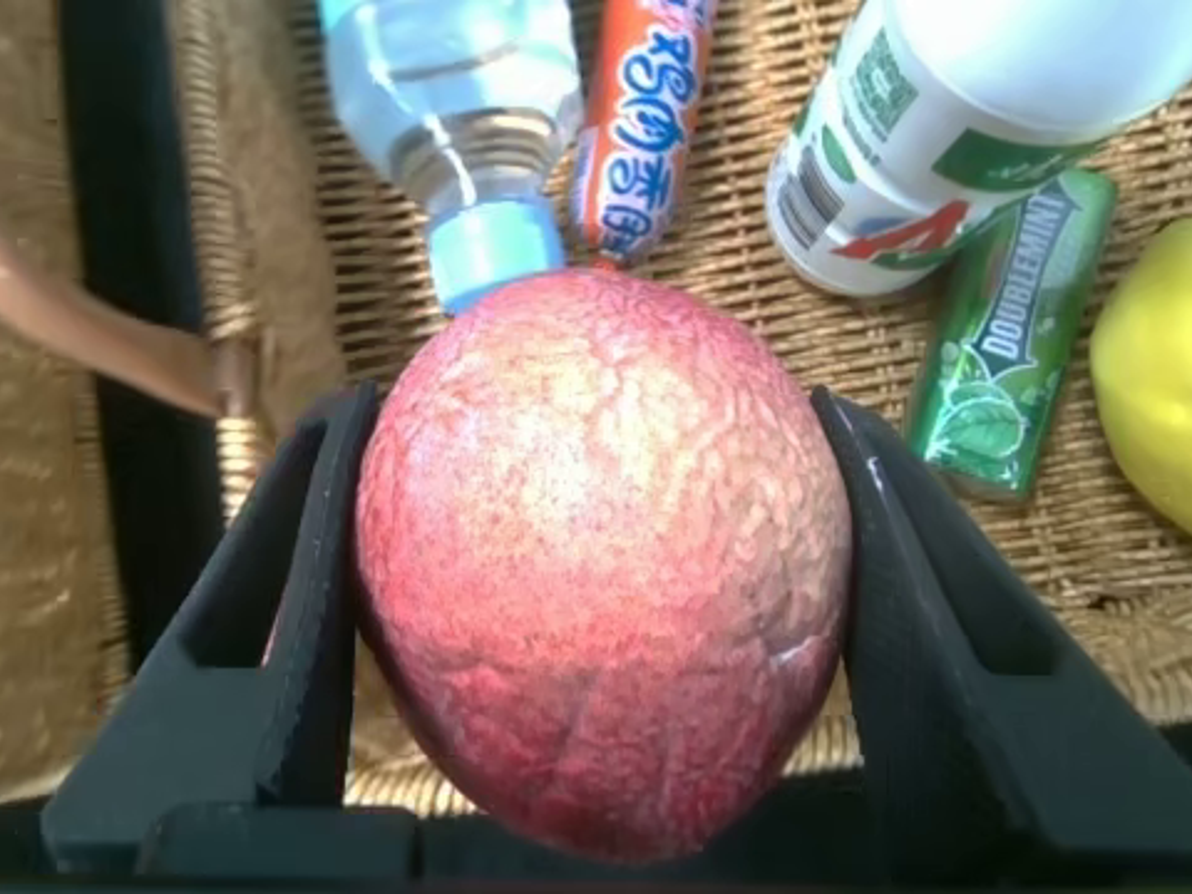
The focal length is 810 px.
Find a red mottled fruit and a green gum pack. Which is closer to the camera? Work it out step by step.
Red mottled fruit: pixel (594, 559), depth ≈ 8.8 cm
Green gum pack: pixel (1006, 336), depth ≈ 19.2 cm
Compare the depths: 8.8 < 19.2
Closer to the camera: red mottled fruit
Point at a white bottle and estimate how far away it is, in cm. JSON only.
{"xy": [932, 125], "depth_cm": 13.5}
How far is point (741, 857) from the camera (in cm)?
21.3
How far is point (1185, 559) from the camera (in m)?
0.203
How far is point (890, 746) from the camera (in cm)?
9.8
